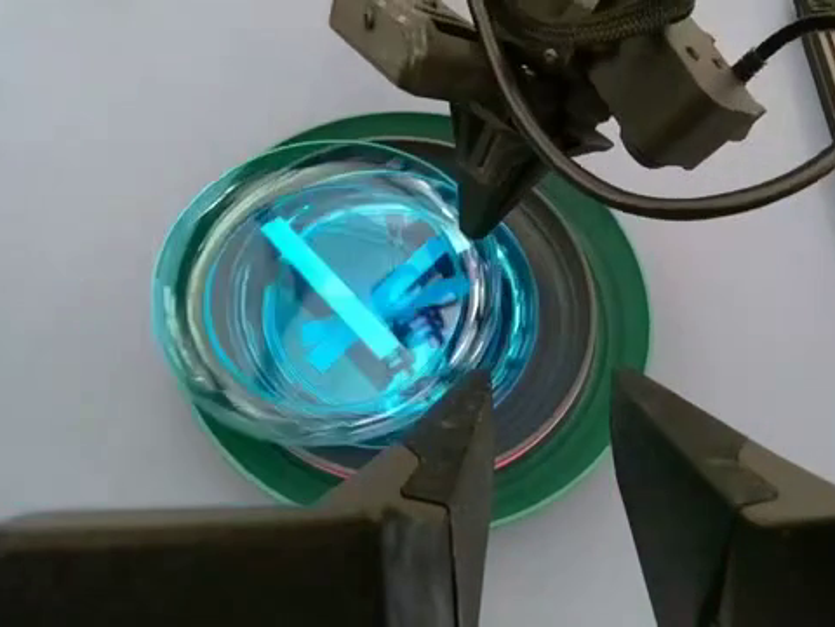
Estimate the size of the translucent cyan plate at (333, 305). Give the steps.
Physical size ~ 19.9 cm
Edge pixels: (155, 293), (536, 293)
Size in pixels = 536 - 155 = 381 px
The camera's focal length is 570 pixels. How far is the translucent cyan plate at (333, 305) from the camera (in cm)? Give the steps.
Distance from the camera = focal length * physical size / size in pixels = 570 * 19.9 / 381 = 29.8 cm
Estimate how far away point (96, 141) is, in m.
0.360
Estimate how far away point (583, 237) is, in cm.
35.6
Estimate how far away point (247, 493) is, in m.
0.279
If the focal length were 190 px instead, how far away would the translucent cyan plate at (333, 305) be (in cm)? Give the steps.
Distance from the camera = focal length * physical size / size in pixels = 190 * 19.9 / 381 = 9.9 cm
